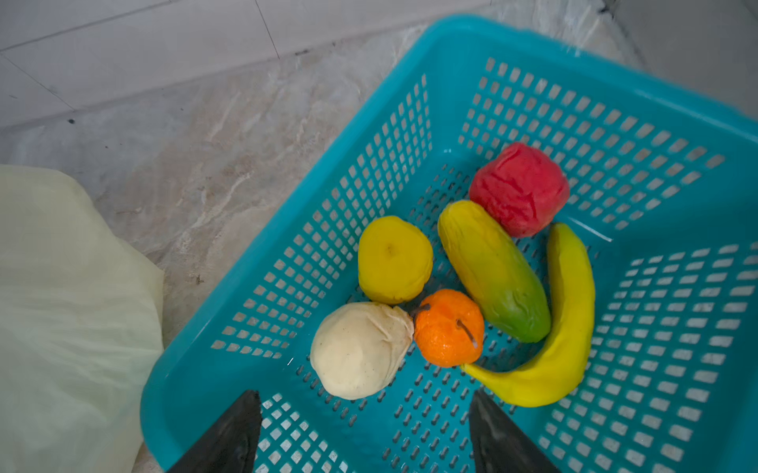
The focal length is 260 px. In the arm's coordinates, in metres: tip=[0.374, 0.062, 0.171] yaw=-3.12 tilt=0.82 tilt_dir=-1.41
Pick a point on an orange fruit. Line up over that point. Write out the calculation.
Orange fruit: at (448, 337)
Going straight down, the gripper lands at: (386, 377)
Gap right in the picture ≈ 0.048 m
Gap up in the picture ≈ 0.025 m
Picture right, in the arm's axes = (cos(yaw), sin(yaw)) = (cos(-3.12), sin(-3.12)) = (-1.000, -0.022)
Picture up, in the arm's axes = (-sin(yaw), cos(yaw)) = (0.022, -1.000)
Move = gap right × picture right + gap up × picture up = 0.048 × (-1.000, -0.022) + 0.025 × (0.022, -1.000) = (-0.047, -0.026) m
Goal = tip + move = (0.374, 0.062) + (-0.047, -0.026) = (0.327, 0.036) m
Length of the move = √((-0.047)² + (-0.026)²) = 0.054 m
Lined up before moving (within 0.02 m)? 0.054 ≥ 0.02, so no
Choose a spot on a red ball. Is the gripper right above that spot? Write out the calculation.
Red ball: at (519, 188)
Going straight down, the gripper lands at: (386, 377)
Gap right in the picture ≈ 0.110 m
Gap up in the picture ≈ 0.128 m
Picture right, in the arm's axes = (cos(yaw), sin(yaw)) = (cos(-3.12), sin(-3.12)) = (-1.000, -0.022)
Picture up, in the arm's axes = (-sin(yaw), cos(yaw)) = (0.022, -1.000)
Move = gap right × picture right + gap up × picture up = 0.110 × (-1.000, -0.022) + 0.128 × (0.022, -1.000) = (-0.107, -0.130) m
Goal = tip + move = (0.374, 0.062) + (-0.107, -0.130) = (0.267, -0.068) m
Length of the move = √((-0.107)² + (-0.130)²) = 0.168 m
Lined up (within 0.02 m)? 0.168 ≥ 0.02, so no
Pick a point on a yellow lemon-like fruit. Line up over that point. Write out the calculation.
Yellow lemon-like fruit: at (393, 247)
Going straight down, the gripper lands at: (386, 377)
Gap right in the picture ≈ 0.009 m
Gap up in the picture ≈ 0.088 m
Picture right, in the arm's axes = (cos(yaw), sin(yaw)) = (cos(-3.12), sin(-3.12)) = (-1.000, -0.022)
Picture up, in the arm's axes = (-sin(yaw), cos(yaw)) = (0.022, -1.000)
Move = gap right × picture right + gap up × picture up = 0.009 × (-1.000, -0.022) + 0.088 × (0.022, -1.000) = (-0.007, -0.088) m
Goal = tip + move = (0.374, 0.062) + (-0.007, -0.088) = (0.367, -0.026) m
Length of the move = √((-0.007)² + (-0.088)²) = 0.088 m
Lined up before moving (within 0.02 m)? 0.088 ≥ 0.02, so no
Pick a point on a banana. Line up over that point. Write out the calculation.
Banana: at (533, 386)
Going straight down, the gripper lands at: (386, 377)
Gap right in the picture ≈ 0.108 m
Gap up in the picture ≈ -0.007 m
Picture right, in the arm's axes = (cos(yaw), sin(yaw)) = (cos(-3.12), sin(-3.12)) = (-1.000, -0.022)
Picture up, in the arm's axes = (-sin(yaw), cos(yaw)) = (0.022, -1.000)
Move = gap right × picture right + gap up × picture up = 0.108 × (-1.000, -0.022) + (-0.007) × (0.022, -1.000) = (-0.108, 0.005) m
Goal = tip + move = (0.374, 0.062) + (-0.108, 0.005) = (0.266, 0.067) m
Length of the move = √((-0.108)² + 0.005²) = 0.108 m
Lined up before moving (within 0.02 m)? 0.108 ≥ 0.02, so no
